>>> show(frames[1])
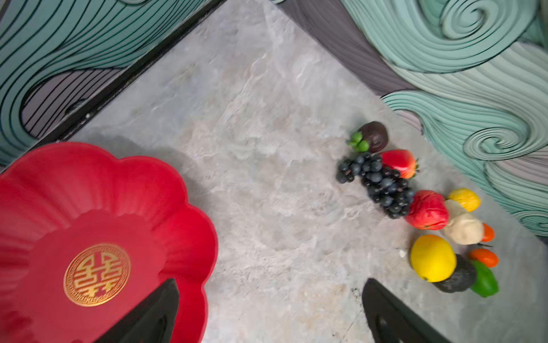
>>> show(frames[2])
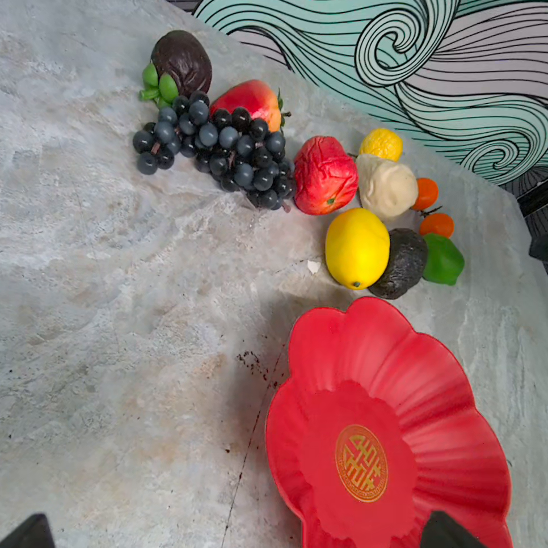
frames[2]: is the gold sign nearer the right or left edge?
Right
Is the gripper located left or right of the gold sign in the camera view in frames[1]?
Right
